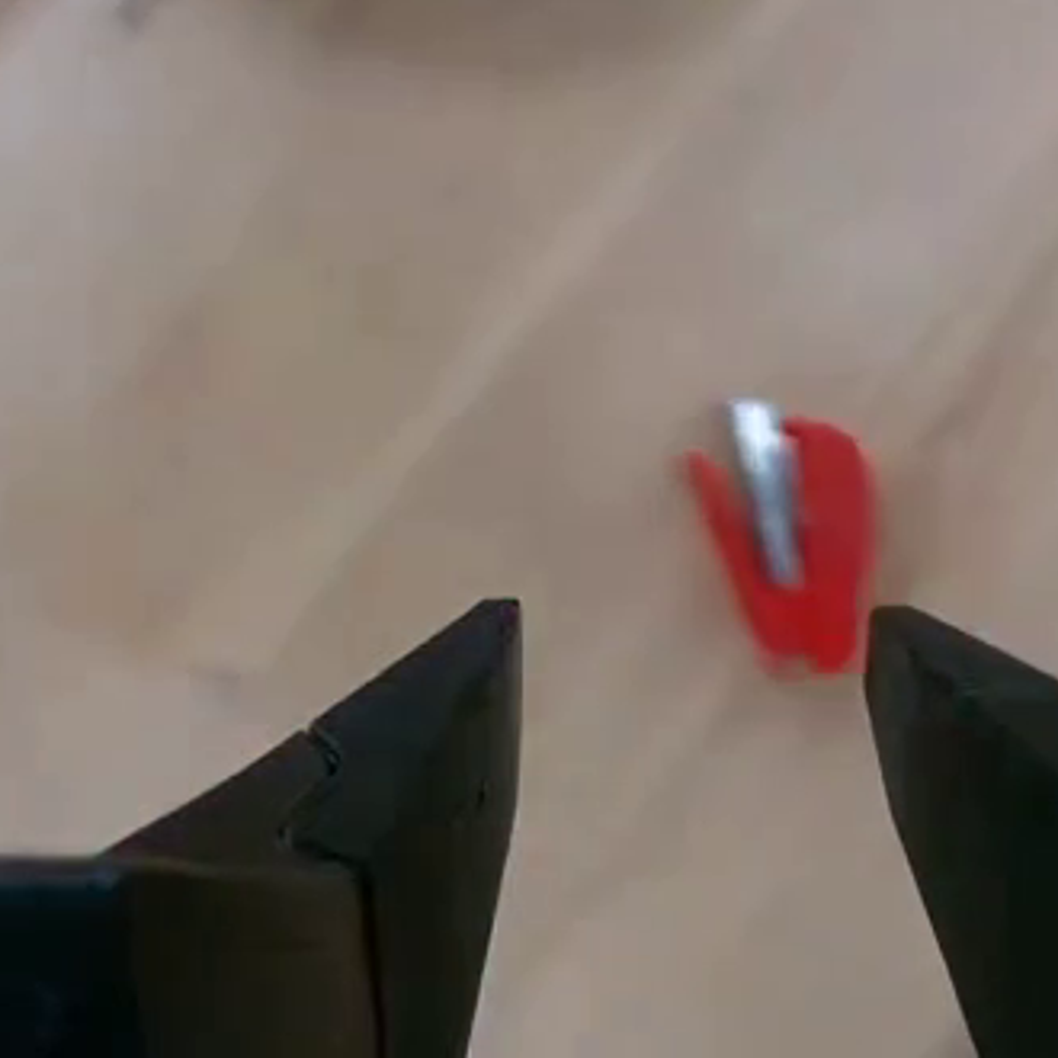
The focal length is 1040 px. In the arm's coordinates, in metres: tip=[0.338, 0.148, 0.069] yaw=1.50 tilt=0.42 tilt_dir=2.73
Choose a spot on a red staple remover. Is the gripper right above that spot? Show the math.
Red staple remover: pixel (790, 533)
Going straight down, the gripper lands at: (613, 623)
Gap right in the picture ≈ 0.025 m
Gap up in the picture ≈ 0.015 m
Picture right, in the arm's axes = (cos(yaw), sin(yaw)) = (cos(1.50), sin(1.50)) = (0.071, 0.997)
Picture up, in the arm's axes = (-sin(yaw), cos(yaw)) = (-0.997, 0.071)
Move = gap right * picture right + gap up * picture up = 0.025 * (0.071, 0.997) + 0.015 * (-0.997, 0.071) = (-0.013, 0.026) m
New position = tip + move = (0.338, 0.148) + (-0.013, 0.026) = (0.325, 0.174) m
Distance to move = sqrt((-0.013)^2 + 0.026^2) = 0.029 m
Lined up (within 0.02 m)? 0.029 >= 0.02, so no
